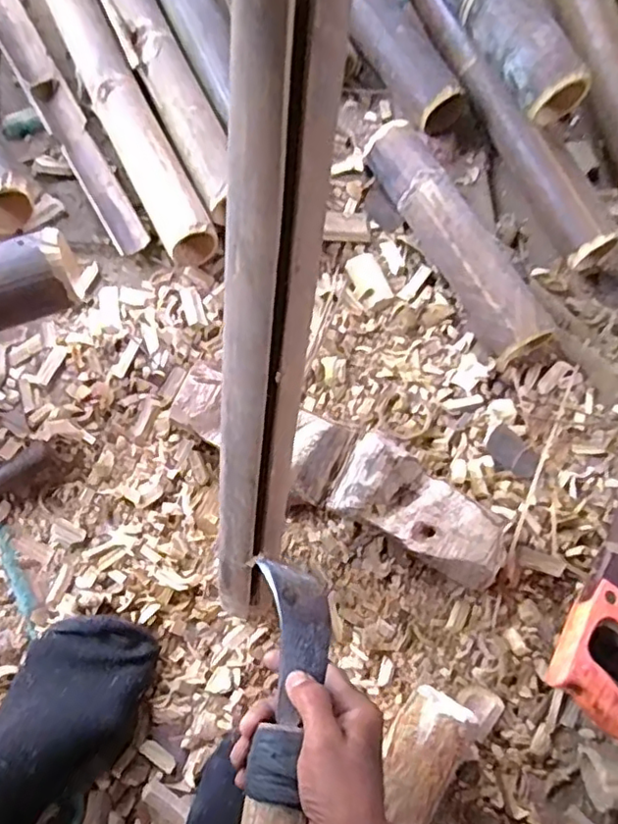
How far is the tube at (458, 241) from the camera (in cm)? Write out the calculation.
Edges: (379, 128), (529, 349)
Actual span ≈ 27.7 cm
Span in the image = √((529 − 379)² + (349 − 128)²) = 267 px
Focal length ≈ 610 px
Depth = focal length × actual span ÷ span in the image = 610 × 27.7 ÷ 267 = 63.3 cm
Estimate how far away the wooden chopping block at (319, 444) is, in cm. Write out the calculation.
Edges: (176, 394), (504, 550)
Actual span ≈ 34.4 cm
Span in the image = √((504 − 176)² + (550 − 394)²) = 363 px
Depth = focal length × actual span ÷ span in the image = 610 × 34.4 ÷ 363 = 57.8 cm
